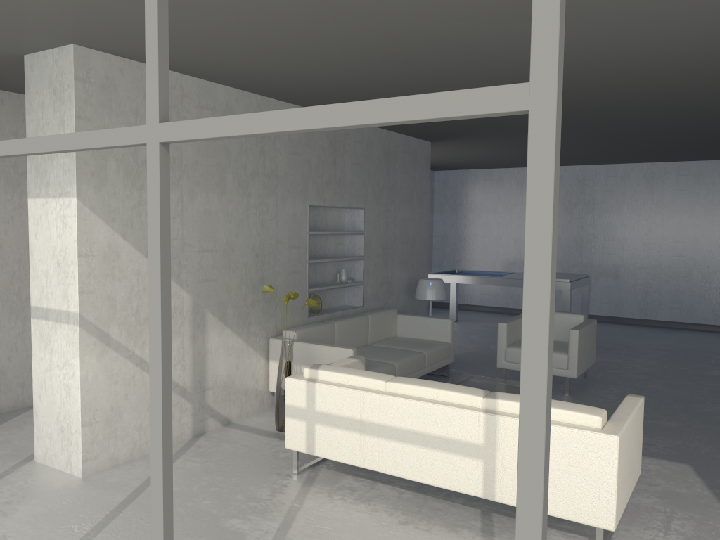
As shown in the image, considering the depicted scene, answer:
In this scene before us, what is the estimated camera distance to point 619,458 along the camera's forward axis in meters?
2.80

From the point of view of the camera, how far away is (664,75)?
4.05 m

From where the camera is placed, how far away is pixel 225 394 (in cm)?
466

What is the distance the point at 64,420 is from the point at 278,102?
9.26 feet

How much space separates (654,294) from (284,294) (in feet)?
21.9

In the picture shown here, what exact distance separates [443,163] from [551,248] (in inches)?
356

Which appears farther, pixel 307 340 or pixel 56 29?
pixel 307 340

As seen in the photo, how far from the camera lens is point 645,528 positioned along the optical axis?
3.14 m

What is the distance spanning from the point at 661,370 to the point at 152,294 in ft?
20.7

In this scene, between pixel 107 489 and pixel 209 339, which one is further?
pixel 209 339

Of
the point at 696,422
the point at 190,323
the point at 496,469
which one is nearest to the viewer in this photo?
the point at 496,469

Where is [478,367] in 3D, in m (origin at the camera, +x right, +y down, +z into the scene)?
(1.27, 1.04, 6.68)

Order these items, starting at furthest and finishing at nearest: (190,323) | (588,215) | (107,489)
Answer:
1. (588,215)
2. (190,323)
3. (107,489)

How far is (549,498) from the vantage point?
9.62ft

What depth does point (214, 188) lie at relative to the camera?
14.6ft

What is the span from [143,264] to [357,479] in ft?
6.21

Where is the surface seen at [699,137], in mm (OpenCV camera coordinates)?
(3681, -1438, 6766)

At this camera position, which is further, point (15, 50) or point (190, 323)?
point (190, 323)

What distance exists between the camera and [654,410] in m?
5.19

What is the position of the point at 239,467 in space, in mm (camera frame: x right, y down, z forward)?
(-746, 1224, 3855)

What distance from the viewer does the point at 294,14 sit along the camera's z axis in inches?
116

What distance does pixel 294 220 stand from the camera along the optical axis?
527cm

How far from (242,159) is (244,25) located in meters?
1.64
